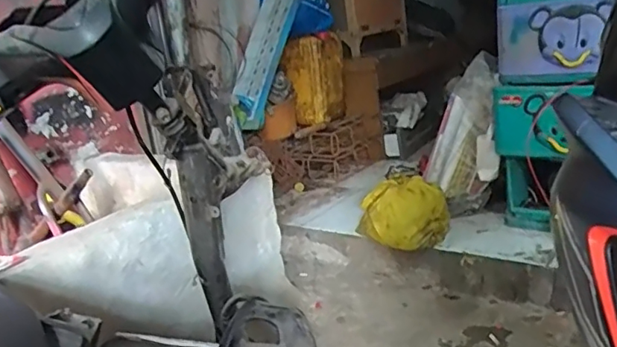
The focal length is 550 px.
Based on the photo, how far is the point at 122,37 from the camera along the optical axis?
78.7cm

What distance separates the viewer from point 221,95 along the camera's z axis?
7.182 feet

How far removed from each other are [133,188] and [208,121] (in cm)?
65.3

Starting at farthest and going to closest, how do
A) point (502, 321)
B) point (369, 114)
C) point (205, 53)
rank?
1. point (369, 114)
2. point (205, 53)
3. point (502, 321)

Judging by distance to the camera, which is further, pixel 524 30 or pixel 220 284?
pixel 524 30

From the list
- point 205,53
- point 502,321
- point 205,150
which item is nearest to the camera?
point 205,150

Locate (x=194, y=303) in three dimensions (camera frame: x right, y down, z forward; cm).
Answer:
(-25.0, 28.4, 121.1)

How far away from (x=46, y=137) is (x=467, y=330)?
52.40 inches

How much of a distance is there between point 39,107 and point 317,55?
1.208 metres

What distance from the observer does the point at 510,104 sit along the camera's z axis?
4.982 ft

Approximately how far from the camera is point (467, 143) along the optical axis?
1685mm

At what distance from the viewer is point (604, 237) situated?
1.192ft

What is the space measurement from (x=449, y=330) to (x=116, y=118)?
124.5cm

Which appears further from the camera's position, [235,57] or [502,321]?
[235,57]

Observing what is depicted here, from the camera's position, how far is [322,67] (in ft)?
7.974

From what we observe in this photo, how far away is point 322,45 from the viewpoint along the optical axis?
95.18 inches

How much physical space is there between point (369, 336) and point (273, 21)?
59.69 inches

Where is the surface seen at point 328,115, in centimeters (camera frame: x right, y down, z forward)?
(8.7, -25.5, 244.4)

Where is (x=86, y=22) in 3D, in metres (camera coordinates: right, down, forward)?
(-0.295, -0.201, 0.738)

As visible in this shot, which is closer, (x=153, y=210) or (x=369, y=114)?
(x=153, y=210)

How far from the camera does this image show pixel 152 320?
3.741 feet

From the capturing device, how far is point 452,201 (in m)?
1.709

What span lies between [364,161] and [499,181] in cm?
89.3
